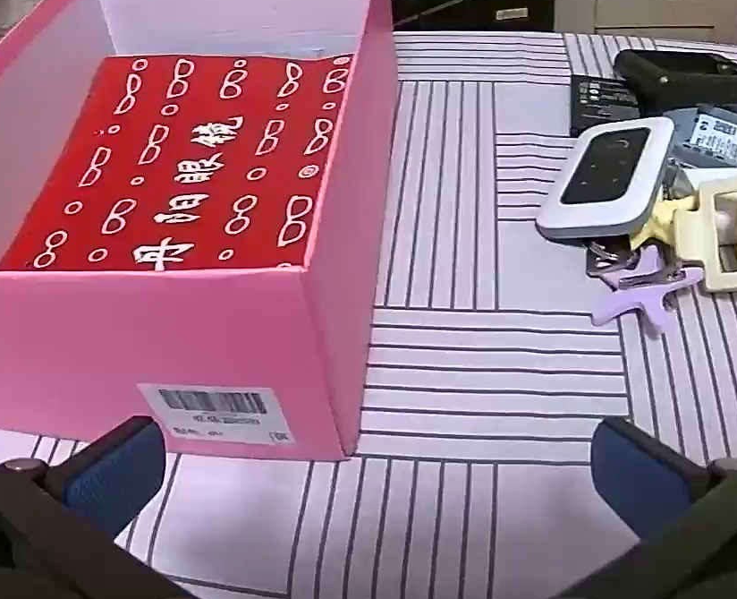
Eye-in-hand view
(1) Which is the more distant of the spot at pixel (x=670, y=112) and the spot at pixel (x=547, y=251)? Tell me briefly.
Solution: The spot at pixel (x=670, y=112) is further away.
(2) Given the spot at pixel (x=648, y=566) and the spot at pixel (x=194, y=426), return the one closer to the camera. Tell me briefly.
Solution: The spot at pixel (x=648, y=566), it seems.
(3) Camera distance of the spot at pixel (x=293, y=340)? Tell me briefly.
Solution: Approximately 201 millimeters.
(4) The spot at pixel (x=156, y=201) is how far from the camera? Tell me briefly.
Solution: It's 357 millimeters away.
